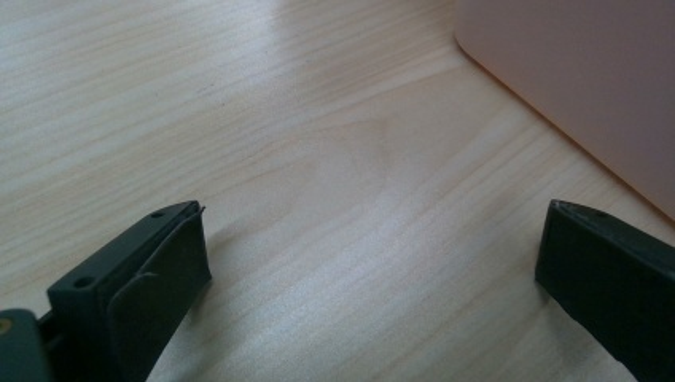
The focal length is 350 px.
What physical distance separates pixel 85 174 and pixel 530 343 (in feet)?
0.468

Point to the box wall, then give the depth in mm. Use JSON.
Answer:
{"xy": [581, 72], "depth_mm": 100}

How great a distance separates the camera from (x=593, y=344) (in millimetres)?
90

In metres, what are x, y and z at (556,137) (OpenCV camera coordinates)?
(0.076, -0.019, 0.120)

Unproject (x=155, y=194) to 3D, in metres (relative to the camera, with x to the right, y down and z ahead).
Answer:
(-0.058, 0.001, 0.109)

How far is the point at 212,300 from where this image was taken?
95mm

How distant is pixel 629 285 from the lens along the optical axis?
6.3 centimetres

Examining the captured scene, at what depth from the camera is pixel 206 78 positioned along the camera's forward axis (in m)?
0.131

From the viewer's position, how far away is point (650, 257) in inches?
2.40

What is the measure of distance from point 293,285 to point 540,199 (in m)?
0.081

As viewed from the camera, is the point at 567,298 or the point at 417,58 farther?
the point at 417,58

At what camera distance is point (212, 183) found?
0.364 feet

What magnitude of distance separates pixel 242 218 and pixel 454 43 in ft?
0.356

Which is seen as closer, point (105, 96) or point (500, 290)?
point (500, 290)

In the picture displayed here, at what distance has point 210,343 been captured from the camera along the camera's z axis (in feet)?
0.295

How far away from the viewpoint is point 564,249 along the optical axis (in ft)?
0.255

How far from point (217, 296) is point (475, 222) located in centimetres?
7.9

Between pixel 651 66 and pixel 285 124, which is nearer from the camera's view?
pixel 651 66
